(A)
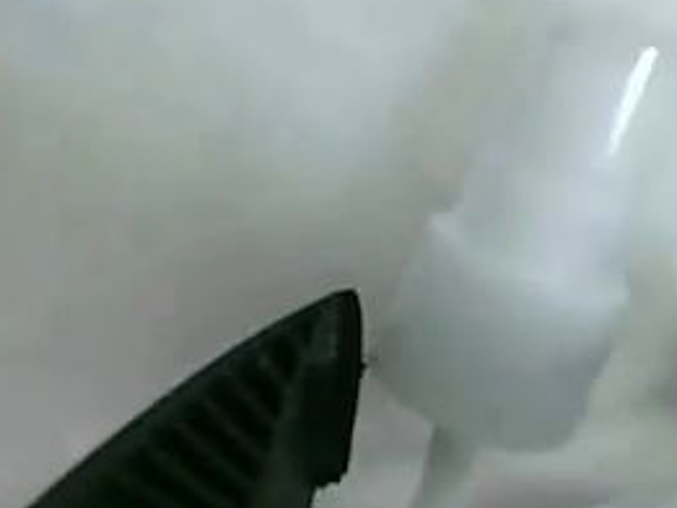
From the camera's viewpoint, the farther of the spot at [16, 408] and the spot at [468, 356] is the spot at [16, 408].
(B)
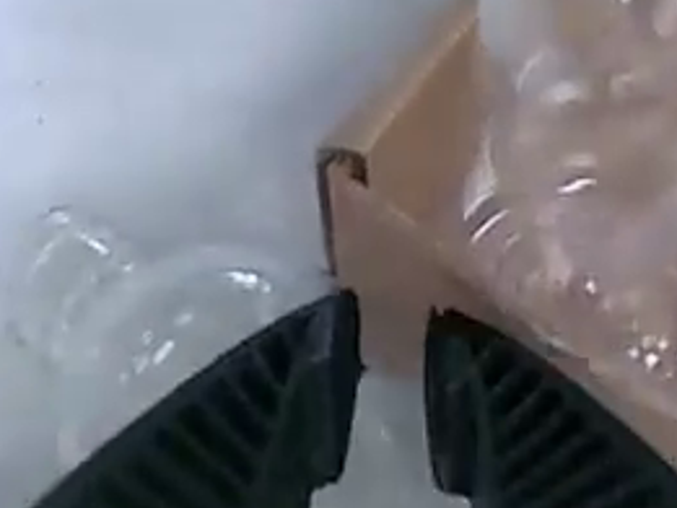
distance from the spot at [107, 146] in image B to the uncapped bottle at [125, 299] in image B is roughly 2.8 cm
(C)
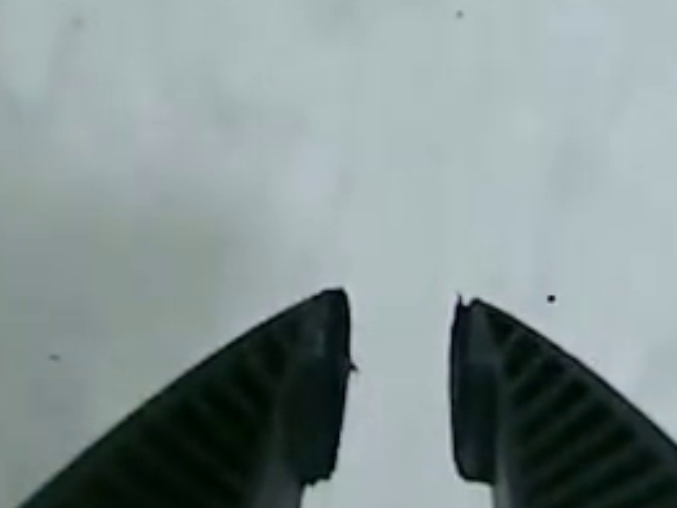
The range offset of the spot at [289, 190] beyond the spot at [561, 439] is 8.6 cm.
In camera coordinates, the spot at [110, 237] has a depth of 19.4 cm.
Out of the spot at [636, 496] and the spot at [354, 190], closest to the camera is the spot at [636, 496].
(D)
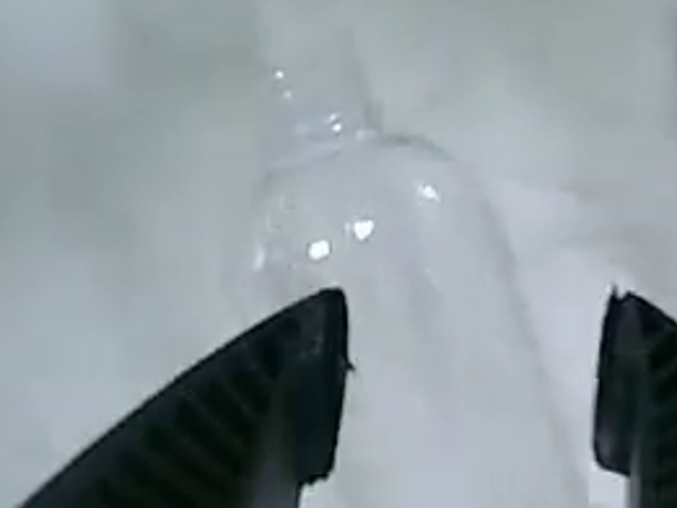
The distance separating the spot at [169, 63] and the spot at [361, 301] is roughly 5.2 cm.
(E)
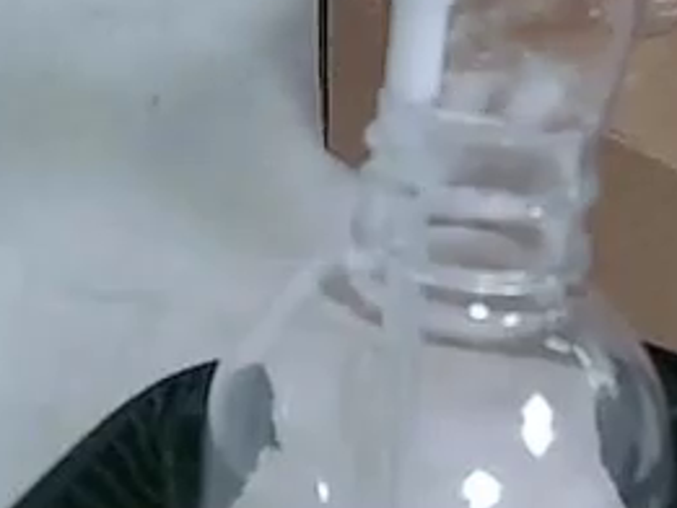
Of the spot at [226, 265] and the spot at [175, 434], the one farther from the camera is the spot at [226, 265].
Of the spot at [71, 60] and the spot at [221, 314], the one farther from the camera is the spot at [71, 60].
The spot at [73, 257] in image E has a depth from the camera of 23.9 cm.
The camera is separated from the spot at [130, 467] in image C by 11.0 cm.
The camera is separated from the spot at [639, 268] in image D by 20.4 cm.
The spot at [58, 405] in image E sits 22.1 cm from the camera.
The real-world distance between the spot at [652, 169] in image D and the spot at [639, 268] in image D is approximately 1.8 cm.
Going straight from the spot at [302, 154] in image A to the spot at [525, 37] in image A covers 3.1 cm.
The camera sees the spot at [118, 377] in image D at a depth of 19.8 cm.
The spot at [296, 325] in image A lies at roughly 13.1 cm from the camera.
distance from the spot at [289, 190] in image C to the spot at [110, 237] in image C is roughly 3.0 cm
